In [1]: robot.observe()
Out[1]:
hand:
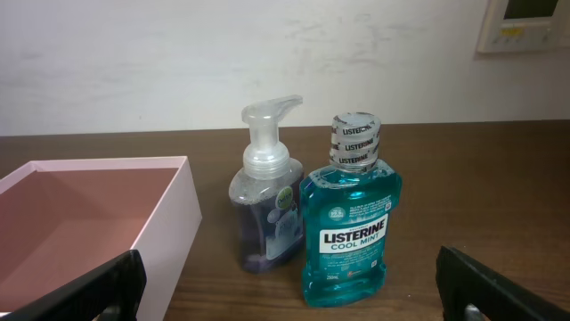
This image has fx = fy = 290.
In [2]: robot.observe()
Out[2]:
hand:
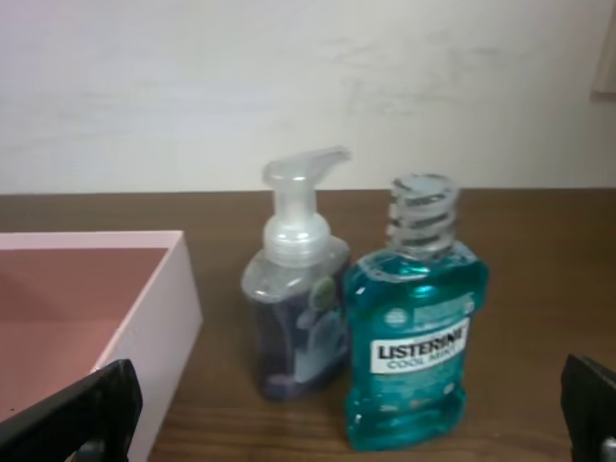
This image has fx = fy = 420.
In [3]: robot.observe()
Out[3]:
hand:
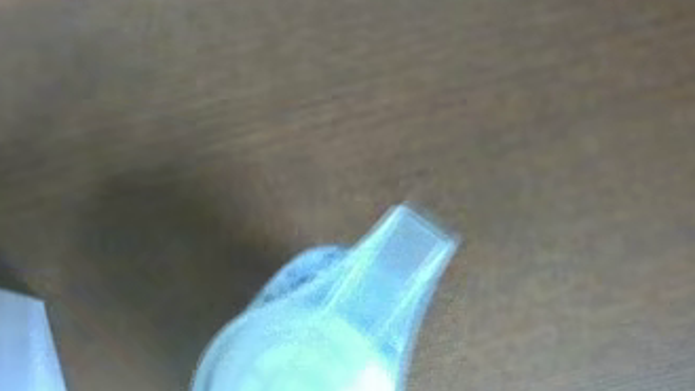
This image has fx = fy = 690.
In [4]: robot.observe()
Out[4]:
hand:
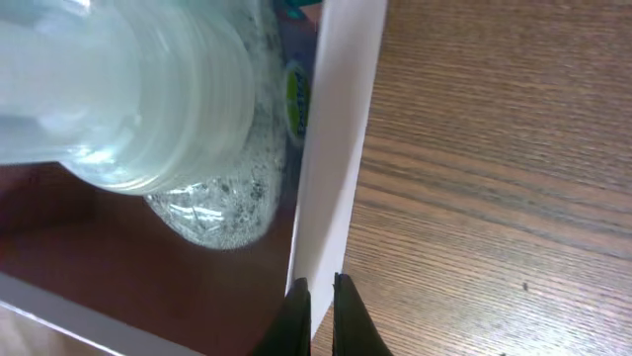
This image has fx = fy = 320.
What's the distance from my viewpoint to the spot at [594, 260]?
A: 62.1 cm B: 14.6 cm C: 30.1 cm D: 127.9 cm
B
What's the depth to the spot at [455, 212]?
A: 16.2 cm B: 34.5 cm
A
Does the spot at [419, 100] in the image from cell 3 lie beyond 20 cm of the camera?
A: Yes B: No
A
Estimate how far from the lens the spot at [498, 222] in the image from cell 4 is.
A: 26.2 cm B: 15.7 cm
B
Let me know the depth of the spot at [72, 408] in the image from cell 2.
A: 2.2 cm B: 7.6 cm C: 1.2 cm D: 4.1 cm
B
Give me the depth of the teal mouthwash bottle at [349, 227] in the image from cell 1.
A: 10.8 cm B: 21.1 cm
B
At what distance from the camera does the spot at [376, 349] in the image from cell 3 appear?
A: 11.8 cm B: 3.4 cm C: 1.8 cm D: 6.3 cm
A
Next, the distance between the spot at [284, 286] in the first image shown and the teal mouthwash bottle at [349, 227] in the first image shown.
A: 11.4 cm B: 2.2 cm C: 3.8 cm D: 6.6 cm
A
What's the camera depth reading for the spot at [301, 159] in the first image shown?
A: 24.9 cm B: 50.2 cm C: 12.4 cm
B
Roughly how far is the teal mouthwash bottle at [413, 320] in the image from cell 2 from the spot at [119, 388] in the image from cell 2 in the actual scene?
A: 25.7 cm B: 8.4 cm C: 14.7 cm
C
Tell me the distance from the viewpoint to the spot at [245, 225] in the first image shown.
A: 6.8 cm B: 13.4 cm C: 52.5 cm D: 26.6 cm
D
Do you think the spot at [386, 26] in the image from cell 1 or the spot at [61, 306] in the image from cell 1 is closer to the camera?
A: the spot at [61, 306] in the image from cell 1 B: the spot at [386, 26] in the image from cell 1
A
